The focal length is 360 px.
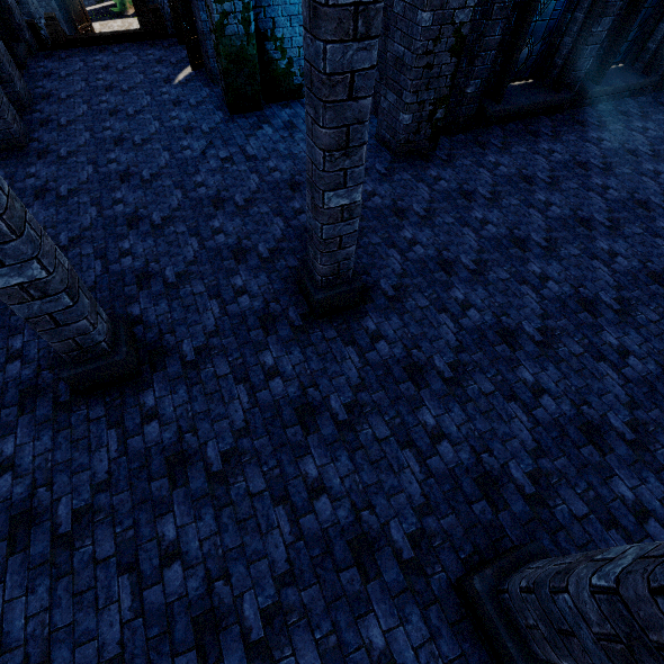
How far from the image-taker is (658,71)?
9589mm

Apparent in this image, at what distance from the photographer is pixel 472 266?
5.87 metres

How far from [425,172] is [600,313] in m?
4.17

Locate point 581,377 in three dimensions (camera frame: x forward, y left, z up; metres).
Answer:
(4.73, -3.21, -0.59)

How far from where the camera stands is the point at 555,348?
16.4 ft

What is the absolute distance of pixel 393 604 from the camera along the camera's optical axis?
327 centimetres

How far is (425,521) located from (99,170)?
8.37m

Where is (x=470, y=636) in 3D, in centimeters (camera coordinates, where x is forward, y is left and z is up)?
(317, -120, -263)

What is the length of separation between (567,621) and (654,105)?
1301 cm

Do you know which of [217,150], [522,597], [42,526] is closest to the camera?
[522,597]

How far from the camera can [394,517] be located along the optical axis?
3.69 m

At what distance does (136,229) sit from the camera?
6.11m

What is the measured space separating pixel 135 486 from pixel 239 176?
5.85 meters

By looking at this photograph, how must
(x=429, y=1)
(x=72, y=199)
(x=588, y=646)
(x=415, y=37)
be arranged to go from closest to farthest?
(x=588, y=646) → (x=429, y=1) → (x=415, y=37) → (x=72, y=199)

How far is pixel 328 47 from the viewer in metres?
2.66

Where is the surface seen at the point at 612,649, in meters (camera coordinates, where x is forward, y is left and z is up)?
(1.91, -1.45, -1.64)

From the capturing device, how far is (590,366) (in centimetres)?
484

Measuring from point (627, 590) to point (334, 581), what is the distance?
7.82 ft

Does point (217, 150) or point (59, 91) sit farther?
point (59, 91)

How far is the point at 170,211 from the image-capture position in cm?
643

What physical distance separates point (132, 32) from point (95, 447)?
44.7 ft

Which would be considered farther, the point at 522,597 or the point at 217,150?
the point at 217,150

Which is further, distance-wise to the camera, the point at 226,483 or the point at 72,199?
the point at 72,199
